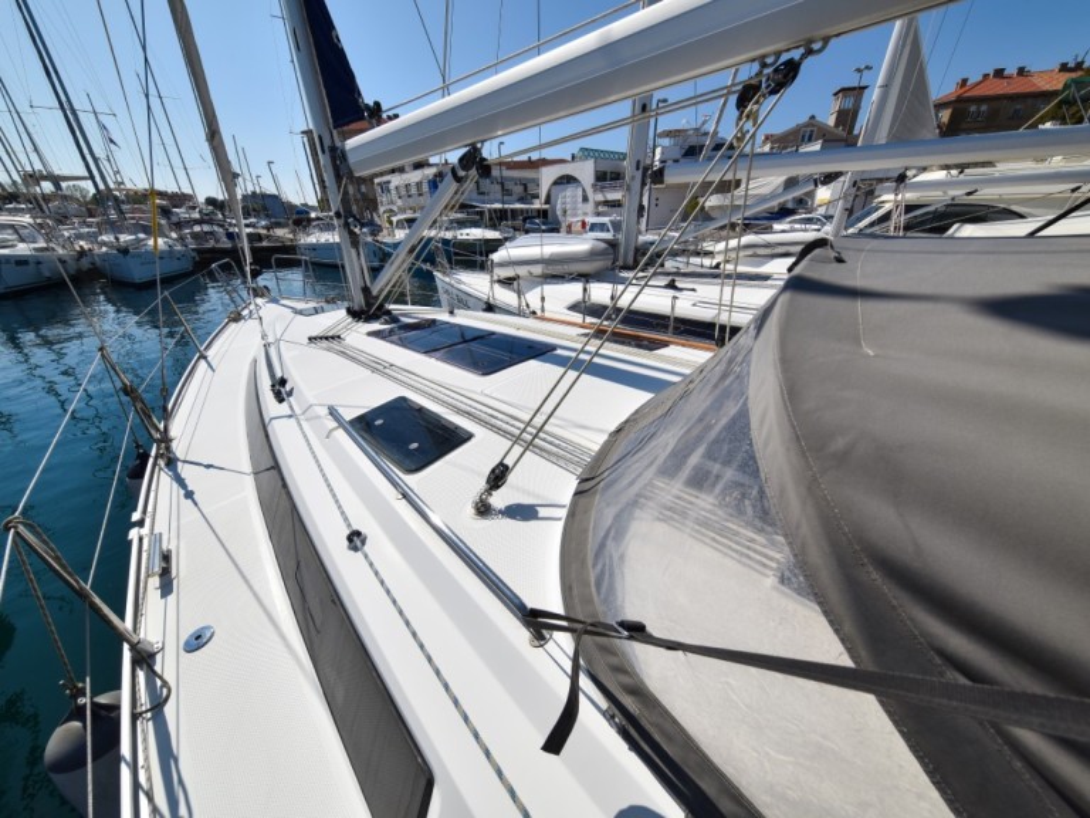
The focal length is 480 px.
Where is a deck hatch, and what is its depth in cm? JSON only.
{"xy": [464, 345], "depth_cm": 259.4}
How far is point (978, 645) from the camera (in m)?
0.828
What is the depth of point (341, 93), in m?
2.810
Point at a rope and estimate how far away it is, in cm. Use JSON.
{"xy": [745, 117], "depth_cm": 136.2}
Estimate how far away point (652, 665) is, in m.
1.136
